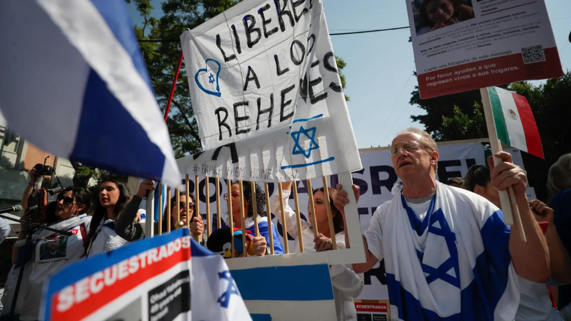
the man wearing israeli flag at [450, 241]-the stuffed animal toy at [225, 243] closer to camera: the man wearing israeli flag
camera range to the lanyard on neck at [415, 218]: 1701 millimeters
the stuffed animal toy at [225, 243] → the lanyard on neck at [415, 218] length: 897 millimeters
